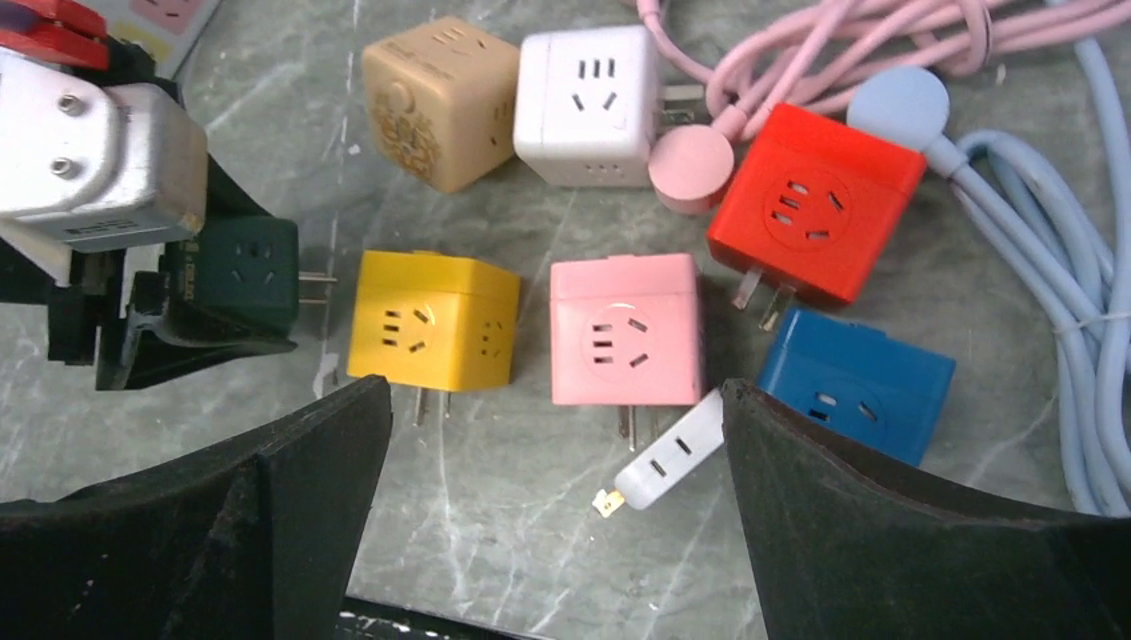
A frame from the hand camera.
Question: If the photo is cropped starting at the lower edge, would the tan cube at pixel (438,70) be removed before the pink cube socket?
Answer: no

Question: To grab the pink cube socket from the side while staying clear of the tan cube at pixel (438,70), approach from its right or left side, camera's view?
Answer: right

Question: To slide the yellow cube at pixel (438,300) horizontally in the image until it touches the pink cube socket, which way does the yellow cube at pixel (438,300) move, left or right?
Answer: right

